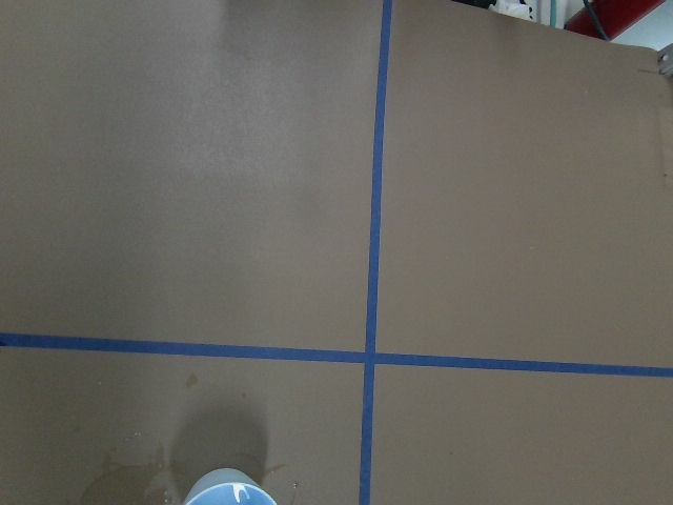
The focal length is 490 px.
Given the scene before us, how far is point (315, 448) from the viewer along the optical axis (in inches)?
16.69

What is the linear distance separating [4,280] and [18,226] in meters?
0.044

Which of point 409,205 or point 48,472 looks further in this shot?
point 409,205

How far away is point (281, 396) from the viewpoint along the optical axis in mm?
423

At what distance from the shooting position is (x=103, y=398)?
386 mm

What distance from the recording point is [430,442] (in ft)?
1.484

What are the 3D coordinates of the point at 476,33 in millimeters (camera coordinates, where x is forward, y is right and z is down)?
(549, 159, -246)

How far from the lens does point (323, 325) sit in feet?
1.456

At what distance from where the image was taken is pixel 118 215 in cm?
41.2

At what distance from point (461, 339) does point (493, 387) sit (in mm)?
58

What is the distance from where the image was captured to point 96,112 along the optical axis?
422 mm

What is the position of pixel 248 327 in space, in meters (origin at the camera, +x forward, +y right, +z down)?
(0.426, -0.077, 0.068)

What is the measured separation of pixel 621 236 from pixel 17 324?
60.7cm

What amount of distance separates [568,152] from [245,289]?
395 mm

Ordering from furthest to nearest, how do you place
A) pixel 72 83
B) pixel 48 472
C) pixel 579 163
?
pixel 579 163, pixel 72 83, pixel 48 472

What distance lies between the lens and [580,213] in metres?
0.544

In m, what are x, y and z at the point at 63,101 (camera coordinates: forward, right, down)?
(0.416, -0.235, -0.128)

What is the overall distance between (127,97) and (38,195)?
0.114m

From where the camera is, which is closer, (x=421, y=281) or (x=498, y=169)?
(x=421, y=281)

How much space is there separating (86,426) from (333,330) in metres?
0.214

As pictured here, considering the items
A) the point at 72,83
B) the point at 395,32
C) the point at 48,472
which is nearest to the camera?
the point at 48,472

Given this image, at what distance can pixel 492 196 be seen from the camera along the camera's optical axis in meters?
0.517

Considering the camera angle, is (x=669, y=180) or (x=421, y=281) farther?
(x=669, y=180)
